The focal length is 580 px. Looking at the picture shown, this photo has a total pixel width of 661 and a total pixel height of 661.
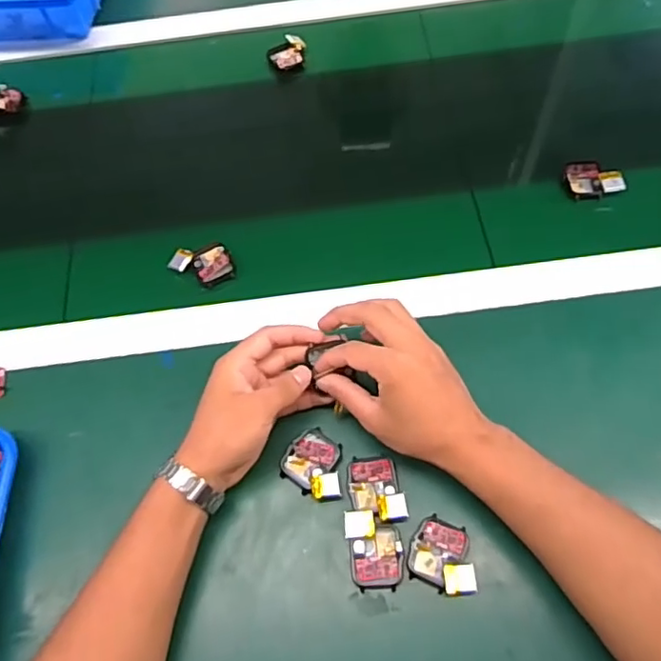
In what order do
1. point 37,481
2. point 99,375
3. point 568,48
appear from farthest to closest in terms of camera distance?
1. point 568,48
2. point 99,375
3. point 37,481

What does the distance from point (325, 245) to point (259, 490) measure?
0.946ft

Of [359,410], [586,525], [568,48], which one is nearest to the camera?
[586,525]

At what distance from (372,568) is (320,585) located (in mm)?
41

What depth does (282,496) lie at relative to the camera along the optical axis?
0.458 meters

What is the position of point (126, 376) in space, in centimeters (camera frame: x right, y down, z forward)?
(-18.3, 4.1, 51.9)

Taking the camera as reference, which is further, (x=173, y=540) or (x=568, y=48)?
(x=568, y=48)

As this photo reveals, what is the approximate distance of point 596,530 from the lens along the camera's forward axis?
1.201 feet

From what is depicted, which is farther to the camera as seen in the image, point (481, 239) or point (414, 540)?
point (481, 239)

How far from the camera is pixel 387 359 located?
403mm

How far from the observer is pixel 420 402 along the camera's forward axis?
40.1cm

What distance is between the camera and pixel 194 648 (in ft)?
1.325

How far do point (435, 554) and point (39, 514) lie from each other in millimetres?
307

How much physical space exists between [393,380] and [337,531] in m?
0.132

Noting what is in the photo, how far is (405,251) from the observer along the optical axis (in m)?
0.617

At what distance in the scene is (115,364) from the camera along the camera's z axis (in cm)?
52.4

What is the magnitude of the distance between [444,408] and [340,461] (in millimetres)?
106

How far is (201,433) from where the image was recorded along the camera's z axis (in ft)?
1.364

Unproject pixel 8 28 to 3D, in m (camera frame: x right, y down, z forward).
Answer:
(-0.392, -0.368, 0.707)

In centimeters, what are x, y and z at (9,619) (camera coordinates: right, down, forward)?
(-23.5, 21.2, 42.6)

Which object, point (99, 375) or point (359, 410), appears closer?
point (359, 410)

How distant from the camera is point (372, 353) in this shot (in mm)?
413

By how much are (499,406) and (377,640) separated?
208 mm
